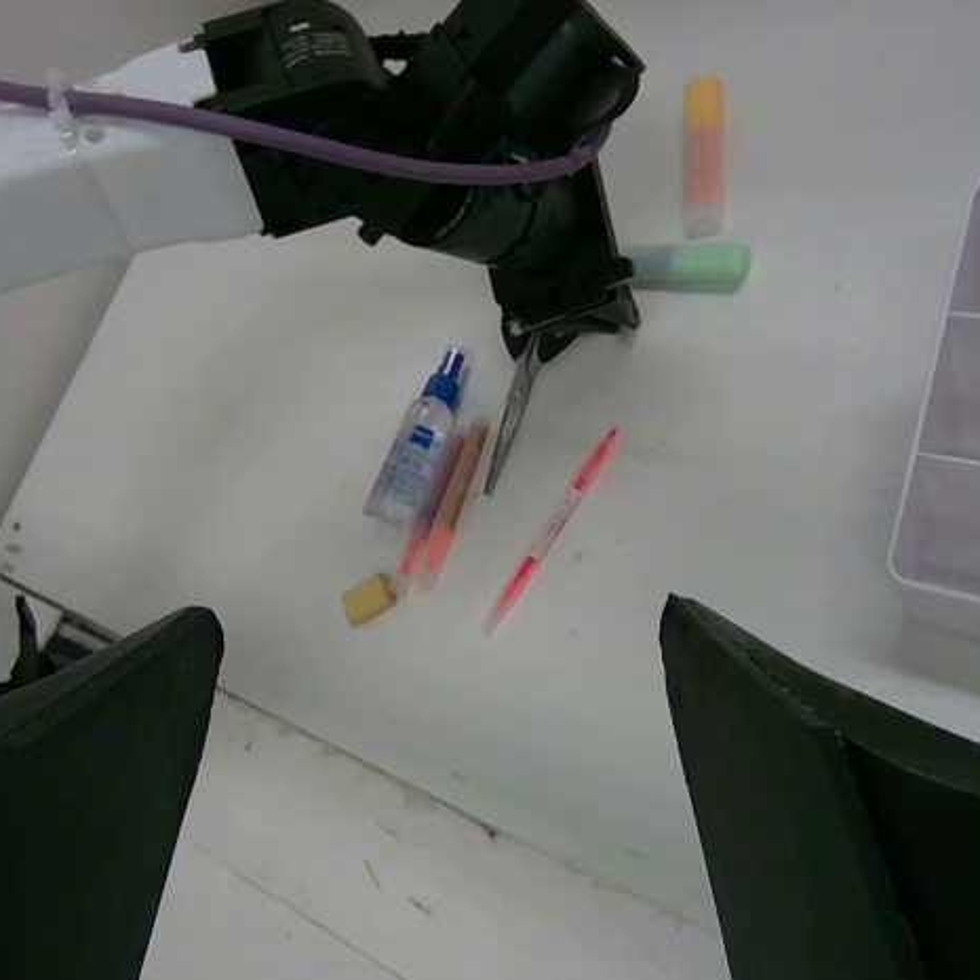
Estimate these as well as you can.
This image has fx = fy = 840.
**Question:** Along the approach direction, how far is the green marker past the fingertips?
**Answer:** about 35.5 cm

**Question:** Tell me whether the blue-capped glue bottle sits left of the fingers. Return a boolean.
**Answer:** true

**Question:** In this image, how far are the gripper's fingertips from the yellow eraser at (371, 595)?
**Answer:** about 40.7 cm

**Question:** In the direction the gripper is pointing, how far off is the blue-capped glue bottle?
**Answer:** about 32.2 cm

